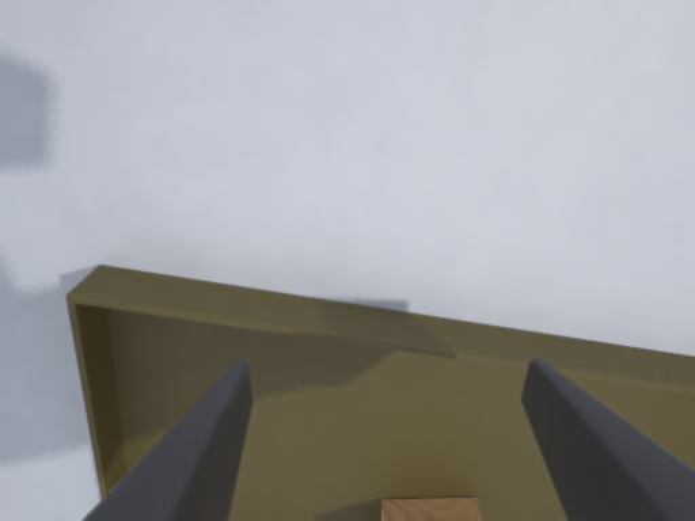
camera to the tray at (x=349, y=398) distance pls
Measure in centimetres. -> 17.0 cm.
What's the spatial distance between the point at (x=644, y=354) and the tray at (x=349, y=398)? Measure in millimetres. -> 113 mm.
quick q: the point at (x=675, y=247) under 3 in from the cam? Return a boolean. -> False
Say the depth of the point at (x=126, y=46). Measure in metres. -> 0.112 m.
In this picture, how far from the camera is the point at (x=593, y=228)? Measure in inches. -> 5.3 in.
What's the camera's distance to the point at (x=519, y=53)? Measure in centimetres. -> 11.2 cm.
